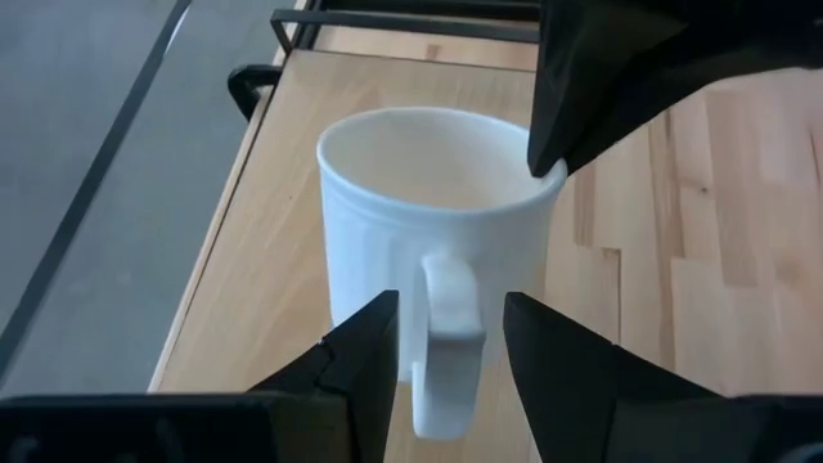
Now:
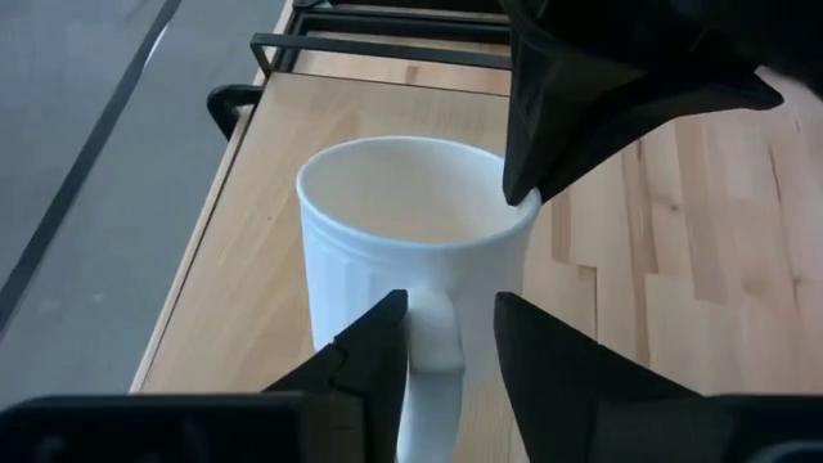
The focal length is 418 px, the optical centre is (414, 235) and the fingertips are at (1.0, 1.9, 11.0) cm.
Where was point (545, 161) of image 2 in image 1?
[574, 129]
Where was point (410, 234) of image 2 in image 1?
[431, 201]
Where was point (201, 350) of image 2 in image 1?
[222, 331]
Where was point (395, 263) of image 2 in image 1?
[416, 228]
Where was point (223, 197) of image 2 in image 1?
[243, 179]
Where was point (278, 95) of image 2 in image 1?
[298, 73]
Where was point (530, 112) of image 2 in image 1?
[559, 76]
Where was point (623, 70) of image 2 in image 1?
[663, 21]
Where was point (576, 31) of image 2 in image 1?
out of view
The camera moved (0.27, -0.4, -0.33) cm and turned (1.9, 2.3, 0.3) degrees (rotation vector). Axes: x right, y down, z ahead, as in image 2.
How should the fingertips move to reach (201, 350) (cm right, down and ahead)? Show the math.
Match in image 1: (222, 331)
Lens distortion: small
Corrected for the turn = (222, 331) rotated by (-1.9, -2.3, -0.3) degrees = (200, 349)
Disparity in x = 200 − 201 = -1 px, too small to triangulate
Depth ≈ 23.2 cm
Right of the camera ≈ -12.0 cm
Down from the camera ≈ 6.4 cm
From the fingertips = (right, down, depth) − fingertips = (-12.0, 6.4, 23.2) − (1.0, 1.9, 11.0) = (-13.0, 4.5, 12.2) cm
Is that point where the fingertips would close? no
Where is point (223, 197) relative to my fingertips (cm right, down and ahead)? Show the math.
Match in image 1: (243, 179)
Lens distortion: small
Corrected for the turn = (243, 179) rotated by (-1.9, -2.3, -0.3) degrees = (224, 193)
Disparity in y = 193 − 197 = -4 px, too small to triangulate
Depth ≈ 27.5 cm
Right of the camera = (x − centre x) × depth / focal length = (223 − 414) × 27.5 / 418 = -12.6 cm
Down from the camera = (y − centre y) × depth / focal length = (197 − 235) × 27.5 / 418 = -2.5 cm
From the fingertips = (right, down, depth) − fingertips = (-12.6, -2.5, 27.5) − (1.0, 1.9, 11.0) = (-13.6, -4.4, 16.5) cm
Is that point where the fingertips would close? no
